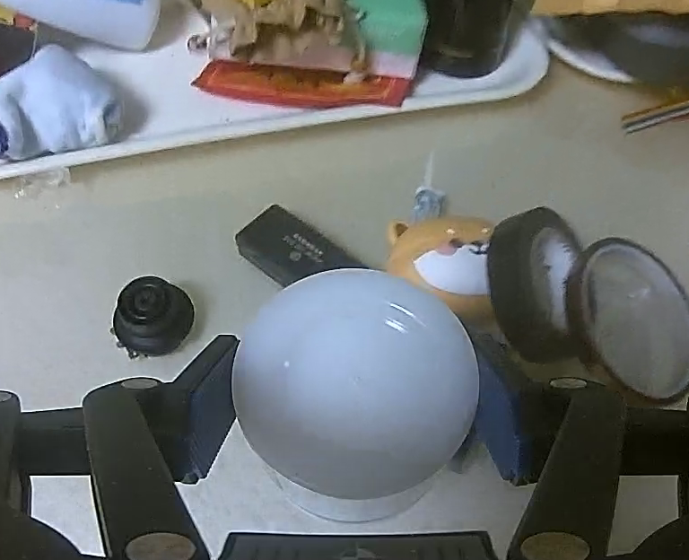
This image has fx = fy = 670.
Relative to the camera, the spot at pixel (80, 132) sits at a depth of 14.4 inches.
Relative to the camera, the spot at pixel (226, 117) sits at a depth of 15.8 inches.
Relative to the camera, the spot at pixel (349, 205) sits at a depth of 14.6 inches.
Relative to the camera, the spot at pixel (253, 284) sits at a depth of 13.4 inches.
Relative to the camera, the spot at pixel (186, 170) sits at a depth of 15.1 inches.
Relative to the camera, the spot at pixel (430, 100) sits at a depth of 15.6 inches.
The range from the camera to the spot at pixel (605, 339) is 12.6 inches.
